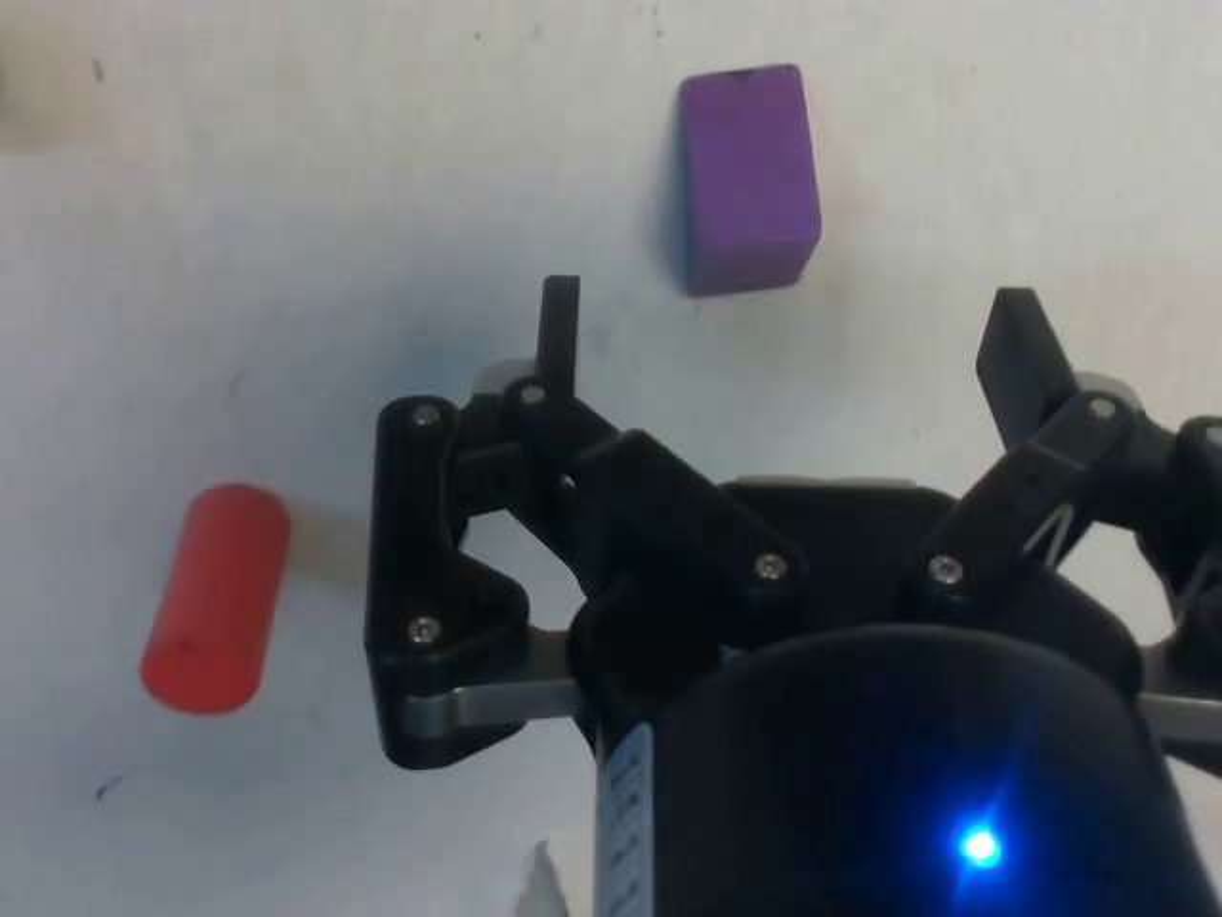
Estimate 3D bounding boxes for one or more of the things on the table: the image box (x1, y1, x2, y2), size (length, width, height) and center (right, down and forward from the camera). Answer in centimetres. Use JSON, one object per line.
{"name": "purple rectangular block", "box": [680, 65, 821, 296], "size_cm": [5.3, 3.0, 3.1], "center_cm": [3.2, -6.3, 28.3]}
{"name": "red cylinder", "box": [141, 483, 290, 714], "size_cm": [2.8, 2.5, 6.3], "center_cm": [-10.4, 3.5, 31.4]}

